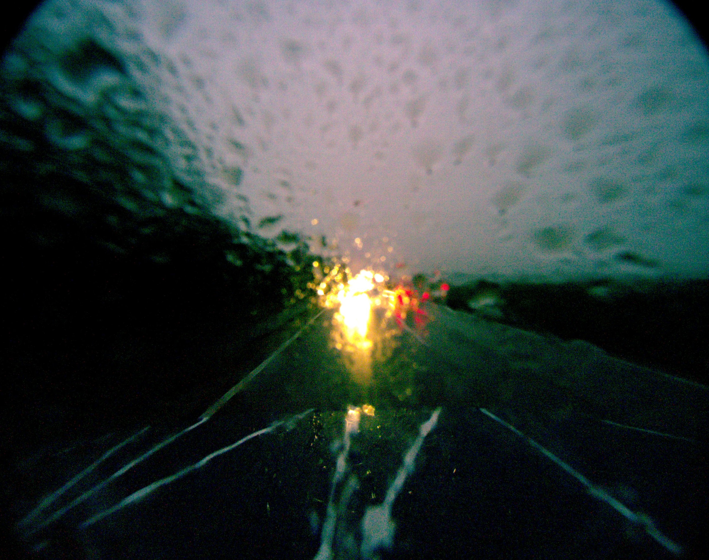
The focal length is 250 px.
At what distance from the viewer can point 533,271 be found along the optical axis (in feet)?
6.98

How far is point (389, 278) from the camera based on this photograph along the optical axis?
9.01ft

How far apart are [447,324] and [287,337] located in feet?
19.8

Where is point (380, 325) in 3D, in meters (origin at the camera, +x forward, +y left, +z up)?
(9.26, -0.90, -1.58)

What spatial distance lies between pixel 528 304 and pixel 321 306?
2112cm

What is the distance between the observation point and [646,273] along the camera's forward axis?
5.86ft

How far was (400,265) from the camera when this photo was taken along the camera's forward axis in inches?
97.3

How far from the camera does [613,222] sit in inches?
69.6

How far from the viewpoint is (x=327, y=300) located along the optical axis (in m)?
23.6

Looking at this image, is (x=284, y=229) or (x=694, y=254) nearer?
(x=694, y=254)

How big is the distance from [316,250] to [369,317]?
2434 cm

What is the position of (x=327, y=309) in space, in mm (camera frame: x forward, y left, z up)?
(14743, 1659, -1564)

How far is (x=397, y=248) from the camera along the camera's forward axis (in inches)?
99.3

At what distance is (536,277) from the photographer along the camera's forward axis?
7.66ft

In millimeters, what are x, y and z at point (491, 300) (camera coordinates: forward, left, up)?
(30392, -16517, -2128)

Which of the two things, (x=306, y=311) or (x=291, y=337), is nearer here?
(x=291, y=337)

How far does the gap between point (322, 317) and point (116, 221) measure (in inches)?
303

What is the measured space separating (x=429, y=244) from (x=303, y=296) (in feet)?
94.0

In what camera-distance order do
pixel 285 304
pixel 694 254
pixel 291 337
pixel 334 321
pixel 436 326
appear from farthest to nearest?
pixel 285 304 > pixel 334 321 > pixel 436 326 > pixel 291 337 > pixel 694 254

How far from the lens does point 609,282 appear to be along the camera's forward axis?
160 cm

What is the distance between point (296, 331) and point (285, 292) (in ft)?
63.6

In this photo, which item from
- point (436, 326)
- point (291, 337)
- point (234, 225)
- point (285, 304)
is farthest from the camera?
point (285, 304)
